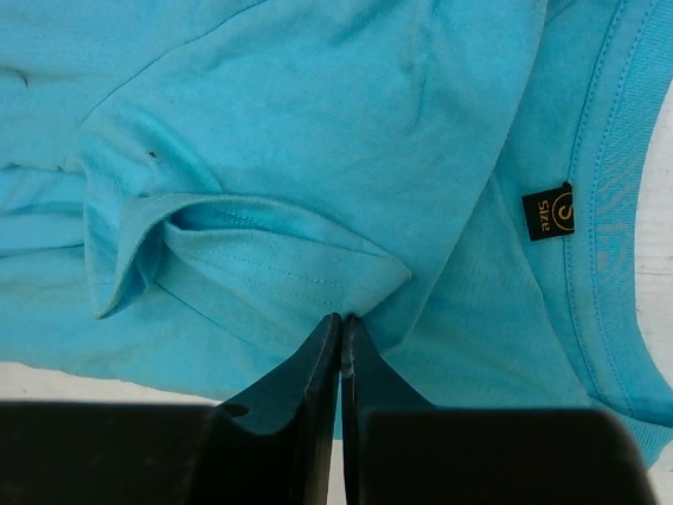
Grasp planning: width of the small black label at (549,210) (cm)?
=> It's about 1.5 cm across.
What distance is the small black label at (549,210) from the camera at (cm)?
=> That's 15.7 cm.
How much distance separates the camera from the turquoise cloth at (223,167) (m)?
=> That's 0.173 m.
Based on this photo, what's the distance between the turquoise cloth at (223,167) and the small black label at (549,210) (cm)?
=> 11.8 cm
